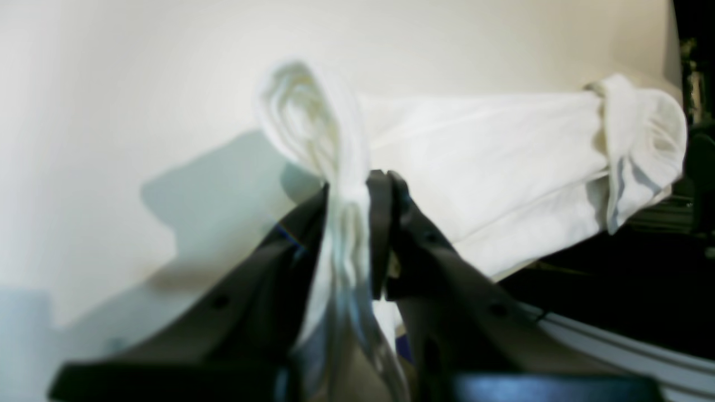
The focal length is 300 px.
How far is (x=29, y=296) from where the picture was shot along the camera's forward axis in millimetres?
113

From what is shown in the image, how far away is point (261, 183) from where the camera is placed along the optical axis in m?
0.158

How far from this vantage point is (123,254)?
12.8cm

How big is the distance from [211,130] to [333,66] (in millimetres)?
76

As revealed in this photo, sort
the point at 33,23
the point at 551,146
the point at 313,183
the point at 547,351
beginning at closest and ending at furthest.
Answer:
the point at 547,351 < the point at 33,23 < the point at 313,183 < the point at 551,146

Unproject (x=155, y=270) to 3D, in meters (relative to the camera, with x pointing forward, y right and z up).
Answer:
(0.136, -0.094, -0.030)

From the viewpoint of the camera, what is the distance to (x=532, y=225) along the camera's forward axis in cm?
27.9

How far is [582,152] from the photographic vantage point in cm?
31.3

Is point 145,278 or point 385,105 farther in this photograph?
point 385,105

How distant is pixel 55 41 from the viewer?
4.27 inches

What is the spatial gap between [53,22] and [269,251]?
0.122m

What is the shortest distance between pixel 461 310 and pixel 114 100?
5.82 inches

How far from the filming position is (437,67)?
0.711 ft

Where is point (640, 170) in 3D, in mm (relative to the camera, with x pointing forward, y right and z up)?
(360, 333, 41)

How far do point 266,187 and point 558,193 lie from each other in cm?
28.2

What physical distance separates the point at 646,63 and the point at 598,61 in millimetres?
190

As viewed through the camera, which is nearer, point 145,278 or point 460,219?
point 145,278

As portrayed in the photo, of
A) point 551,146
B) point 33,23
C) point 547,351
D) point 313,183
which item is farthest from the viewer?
point 551,146

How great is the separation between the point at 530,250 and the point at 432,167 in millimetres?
138

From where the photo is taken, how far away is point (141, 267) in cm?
13.3

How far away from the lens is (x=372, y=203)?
0.098 m

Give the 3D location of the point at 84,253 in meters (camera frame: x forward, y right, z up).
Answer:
(0.121, -0.113, -0.020)

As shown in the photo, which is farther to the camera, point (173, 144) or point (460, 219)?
point (460, 219)
